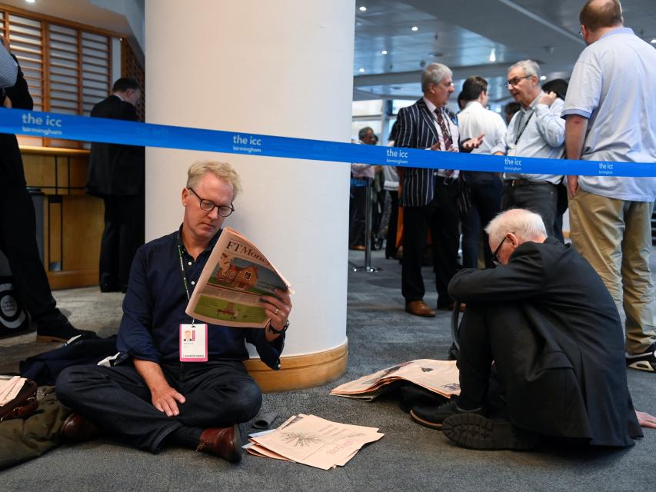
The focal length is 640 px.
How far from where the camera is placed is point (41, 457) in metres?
1.97

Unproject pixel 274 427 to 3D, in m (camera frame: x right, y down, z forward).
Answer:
(-0.19, 0.65, 2.29)

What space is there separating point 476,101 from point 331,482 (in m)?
3.92

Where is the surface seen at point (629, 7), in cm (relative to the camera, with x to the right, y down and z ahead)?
(472, -374, 1005)

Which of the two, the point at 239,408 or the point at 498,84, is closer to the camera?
the point at 239,408

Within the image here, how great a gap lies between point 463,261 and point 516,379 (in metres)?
3.06

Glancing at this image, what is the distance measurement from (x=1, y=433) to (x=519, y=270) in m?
1.68

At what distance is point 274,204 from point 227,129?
1.15 feet

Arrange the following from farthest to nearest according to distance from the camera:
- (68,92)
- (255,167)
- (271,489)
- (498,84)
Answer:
(498,84) > (68,92) > (255,167) > (271,489)

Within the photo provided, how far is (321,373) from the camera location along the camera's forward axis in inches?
110

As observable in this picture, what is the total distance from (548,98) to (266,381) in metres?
2.25

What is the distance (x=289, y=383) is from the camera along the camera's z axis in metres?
2.71

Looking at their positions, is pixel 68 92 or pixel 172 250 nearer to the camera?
pixel 172 250

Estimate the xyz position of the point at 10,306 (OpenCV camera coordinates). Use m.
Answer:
(-1.80, 0.34, 3.65)

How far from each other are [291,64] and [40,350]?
1.98m

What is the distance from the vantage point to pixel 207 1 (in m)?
2.51

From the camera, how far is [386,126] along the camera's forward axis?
21.8 meters

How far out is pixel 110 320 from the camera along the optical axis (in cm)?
404

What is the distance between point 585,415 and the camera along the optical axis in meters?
1.96

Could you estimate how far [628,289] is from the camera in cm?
323

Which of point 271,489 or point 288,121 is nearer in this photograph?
point 271,489

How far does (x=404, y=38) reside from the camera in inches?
501

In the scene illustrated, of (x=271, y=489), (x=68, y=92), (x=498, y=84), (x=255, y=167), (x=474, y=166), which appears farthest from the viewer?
(x=498, y=84)
